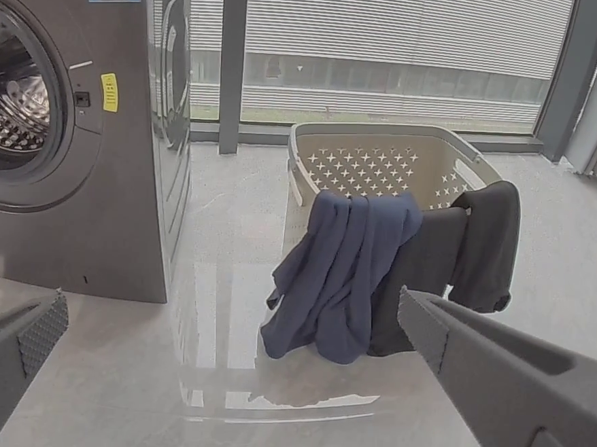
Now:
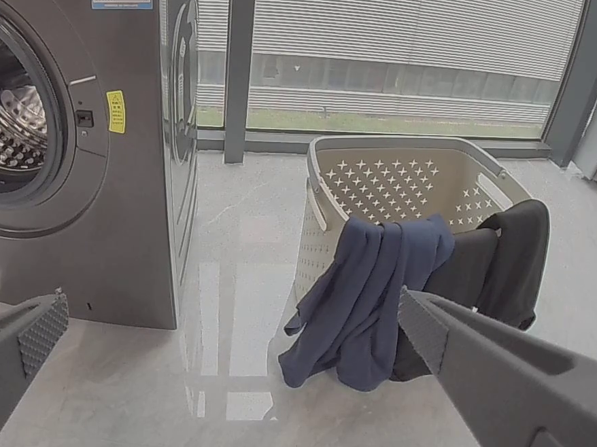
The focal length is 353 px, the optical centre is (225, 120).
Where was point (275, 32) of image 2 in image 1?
[277, 32]
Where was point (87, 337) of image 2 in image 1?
[83, 310]
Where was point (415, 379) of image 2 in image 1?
[392, 355]
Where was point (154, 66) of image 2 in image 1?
[142, 54]
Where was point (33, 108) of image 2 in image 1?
[37, 99]
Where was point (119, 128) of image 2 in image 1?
[112, 107]
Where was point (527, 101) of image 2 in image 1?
[526, 102]
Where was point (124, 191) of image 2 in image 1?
[117, 166]
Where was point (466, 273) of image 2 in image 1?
[436, 250]
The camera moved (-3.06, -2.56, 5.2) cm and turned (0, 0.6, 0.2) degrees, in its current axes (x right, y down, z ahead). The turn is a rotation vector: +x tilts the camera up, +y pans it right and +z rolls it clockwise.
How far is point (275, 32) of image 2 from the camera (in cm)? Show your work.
In image 1: (277, 32)
Lens distortion: small
With the camera's turn undone = (277, 32) rotated by (0, -0.6, -0.2) degrees = (273, 32)
Shift in x = 273 - 275 = -2 px, too small to triangulate
Depth ≈ 116.3 cm
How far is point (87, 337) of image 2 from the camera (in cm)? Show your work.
In image 1: (83, 310)
Lens distortion: too large to triangulate
Depth ≈ 60.1 cm
